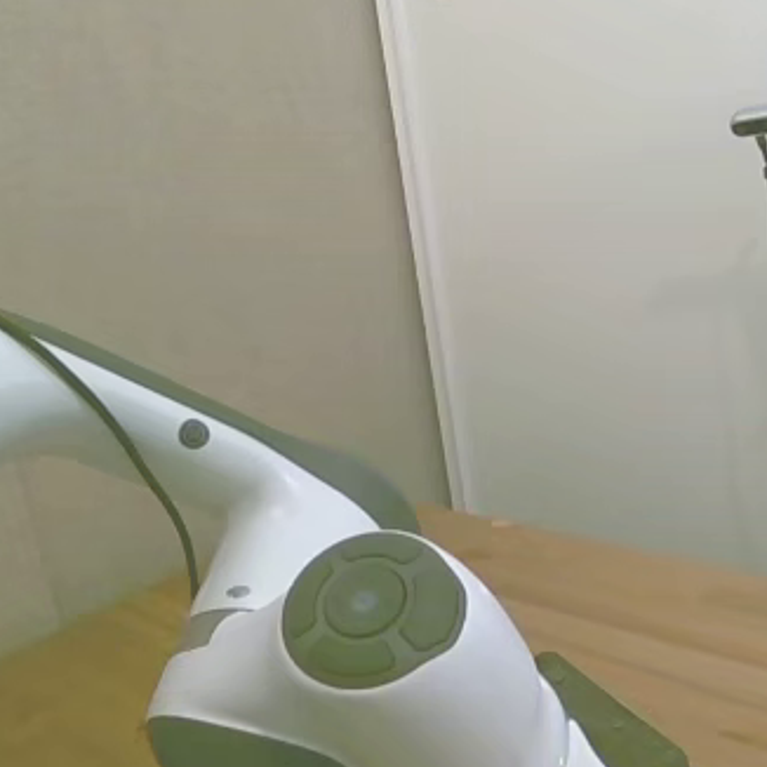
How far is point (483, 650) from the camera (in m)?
0.355
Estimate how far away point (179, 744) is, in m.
0.384
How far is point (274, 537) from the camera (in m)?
0.438
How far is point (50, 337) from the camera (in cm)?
40.3
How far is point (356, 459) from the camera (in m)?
0.475
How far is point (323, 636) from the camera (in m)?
0.345
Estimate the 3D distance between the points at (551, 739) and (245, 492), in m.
0.188
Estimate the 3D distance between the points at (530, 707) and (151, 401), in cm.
21.8
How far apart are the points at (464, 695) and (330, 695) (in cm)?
5.0
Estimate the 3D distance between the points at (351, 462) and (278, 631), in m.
0.127
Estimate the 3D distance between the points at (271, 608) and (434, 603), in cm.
7.4
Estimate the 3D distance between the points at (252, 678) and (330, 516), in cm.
9.7
